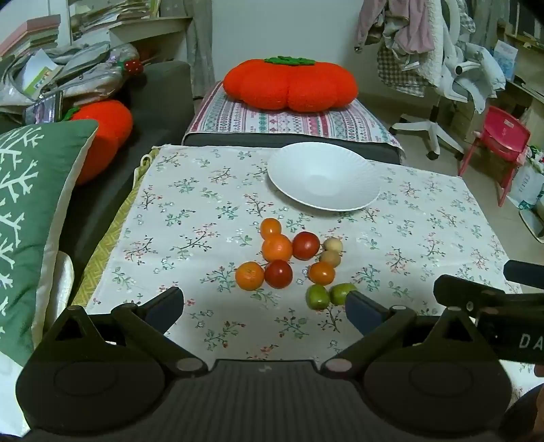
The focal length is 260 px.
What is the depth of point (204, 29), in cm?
140.8
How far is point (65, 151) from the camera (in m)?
0.280
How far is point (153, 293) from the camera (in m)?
0.319
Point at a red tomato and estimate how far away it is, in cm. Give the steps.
Pixel: (278, 273)
Opposite edges: (278, 259), (278, 288)
Size in the image = 288 − 259 = 29 px
Physical size ≈ 3.8 cm
Depth = focal length × physical size / size in the image = 260 × 3.8 / 29 = 34.1 cm
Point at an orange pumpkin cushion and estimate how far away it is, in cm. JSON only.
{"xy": [318, 86], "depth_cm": 51.8}
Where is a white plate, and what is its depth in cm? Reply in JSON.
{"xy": [322, 175], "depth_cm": 50.1}
